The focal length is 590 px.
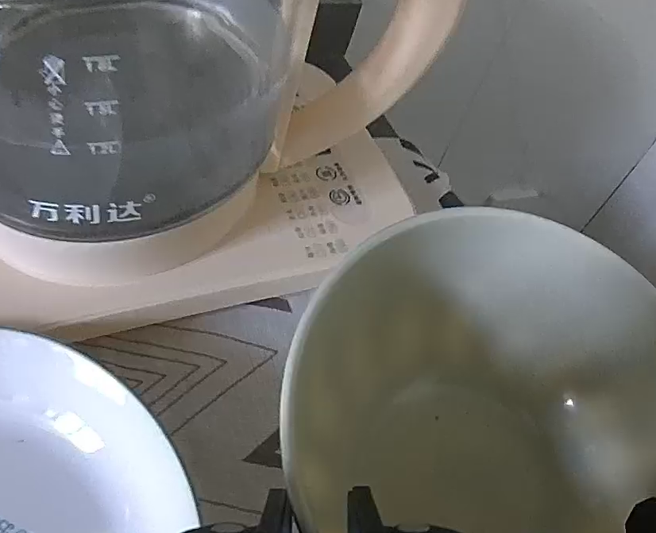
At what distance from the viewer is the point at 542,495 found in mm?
198

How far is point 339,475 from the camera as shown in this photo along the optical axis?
179 mm

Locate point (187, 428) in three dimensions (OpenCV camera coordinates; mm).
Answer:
(-59, 66, 233)

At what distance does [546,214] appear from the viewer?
0.844 m

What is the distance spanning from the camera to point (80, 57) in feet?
0.511

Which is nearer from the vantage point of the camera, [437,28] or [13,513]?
[13,513]

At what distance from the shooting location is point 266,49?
20.0 cm

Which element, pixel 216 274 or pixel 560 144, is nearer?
pixel 216 274

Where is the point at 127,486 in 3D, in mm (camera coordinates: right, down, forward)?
(-75, 80, 200)

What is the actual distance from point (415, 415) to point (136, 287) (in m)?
0.127

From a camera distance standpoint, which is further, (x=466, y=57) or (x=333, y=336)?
(x=466, y=57)

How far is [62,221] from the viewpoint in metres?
0.203

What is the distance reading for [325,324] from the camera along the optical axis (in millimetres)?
166

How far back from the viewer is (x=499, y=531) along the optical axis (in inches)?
7.44

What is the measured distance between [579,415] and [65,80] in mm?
209

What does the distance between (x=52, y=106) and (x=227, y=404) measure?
0.468ft

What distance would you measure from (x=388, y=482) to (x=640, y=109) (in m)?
0.698

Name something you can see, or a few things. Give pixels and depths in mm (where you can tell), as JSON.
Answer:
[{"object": "patterned cloth", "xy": [188, 362], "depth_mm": 252}, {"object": "glass kettle", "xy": [109, 67]}]
